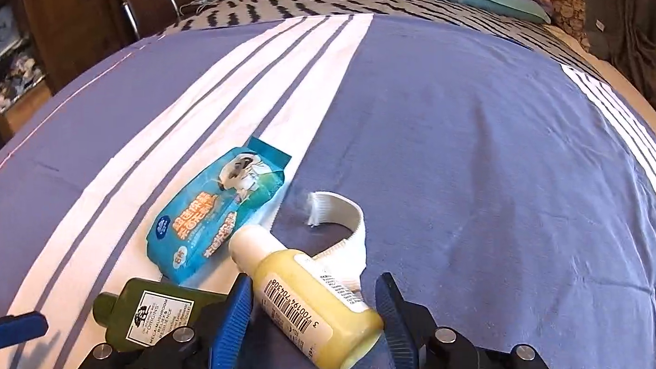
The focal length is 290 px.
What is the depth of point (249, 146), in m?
0.18
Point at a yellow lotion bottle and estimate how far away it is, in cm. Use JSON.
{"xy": [326, 321], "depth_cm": 9.5}
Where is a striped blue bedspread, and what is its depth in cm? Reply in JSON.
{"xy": [523, 205], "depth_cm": 15.5}
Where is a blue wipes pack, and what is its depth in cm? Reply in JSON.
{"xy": [218, 201], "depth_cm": 14.7}
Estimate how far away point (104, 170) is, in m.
0.22
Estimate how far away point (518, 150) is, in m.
0.19
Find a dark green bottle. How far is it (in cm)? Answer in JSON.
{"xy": [148, 308], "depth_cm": 10.8}
